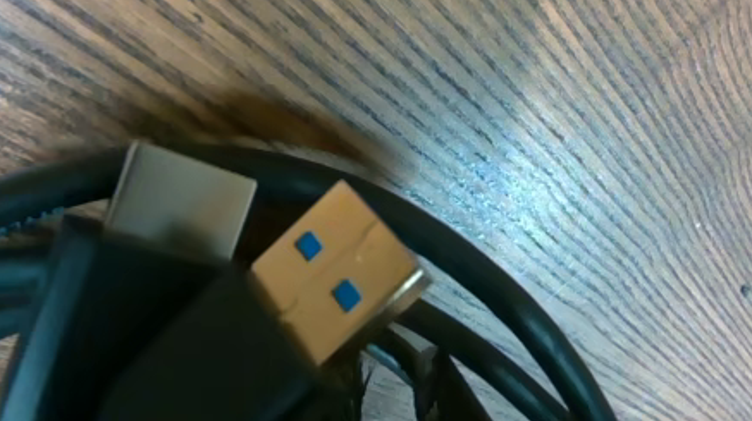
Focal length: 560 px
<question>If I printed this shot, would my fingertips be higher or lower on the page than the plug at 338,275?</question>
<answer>lower</answer>
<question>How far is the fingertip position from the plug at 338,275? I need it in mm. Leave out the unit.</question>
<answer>37</answer>
